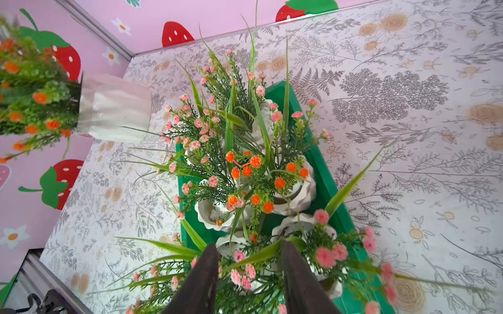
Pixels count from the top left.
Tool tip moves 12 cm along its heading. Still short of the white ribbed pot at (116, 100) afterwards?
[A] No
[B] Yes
B
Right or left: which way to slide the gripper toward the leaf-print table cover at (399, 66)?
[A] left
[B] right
B
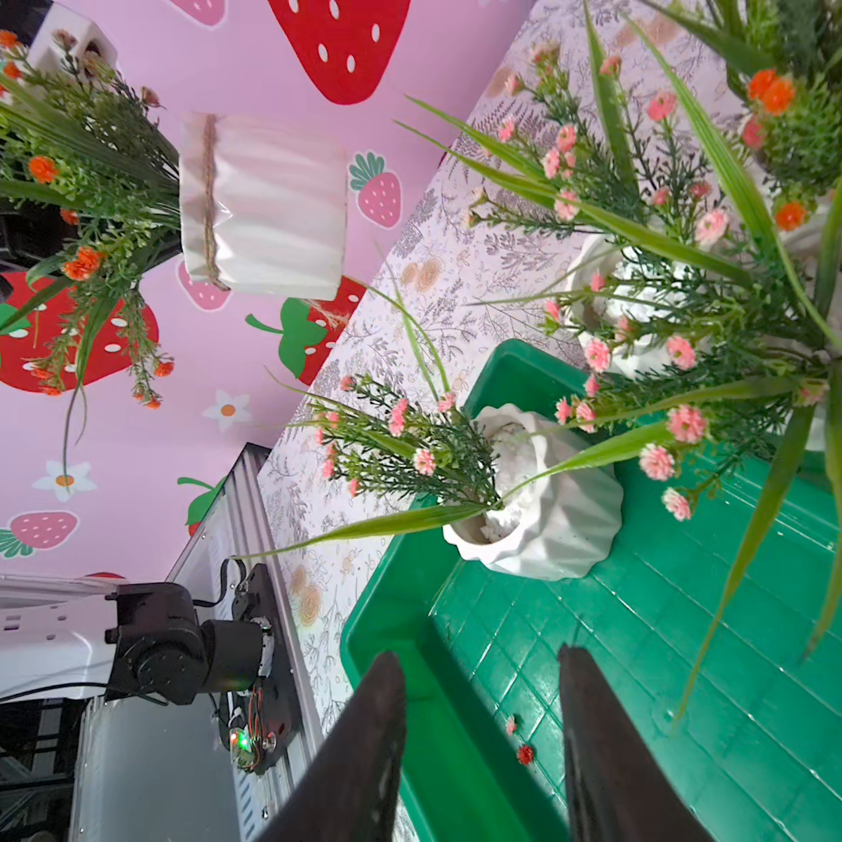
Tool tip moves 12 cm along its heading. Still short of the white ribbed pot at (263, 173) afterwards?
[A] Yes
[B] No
A
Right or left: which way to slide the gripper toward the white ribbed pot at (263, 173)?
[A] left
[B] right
A
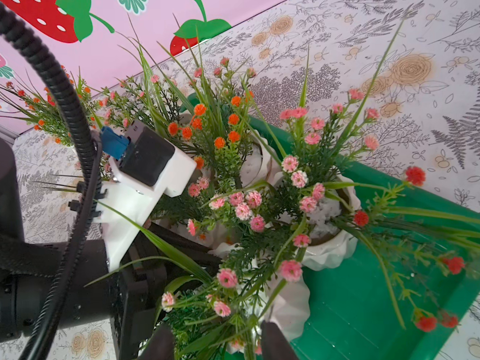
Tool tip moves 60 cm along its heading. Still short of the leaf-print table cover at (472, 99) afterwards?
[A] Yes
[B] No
B
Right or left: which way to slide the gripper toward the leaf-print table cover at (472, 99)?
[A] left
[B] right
B
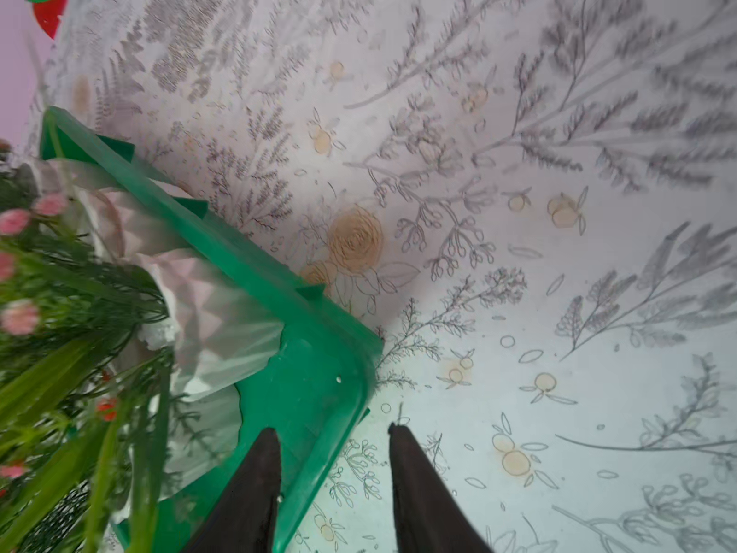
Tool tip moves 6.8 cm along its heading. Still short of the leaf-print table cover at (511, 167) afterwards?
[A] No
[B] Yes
B
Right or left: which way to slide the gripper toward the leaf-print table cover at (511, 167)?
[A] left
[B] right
B
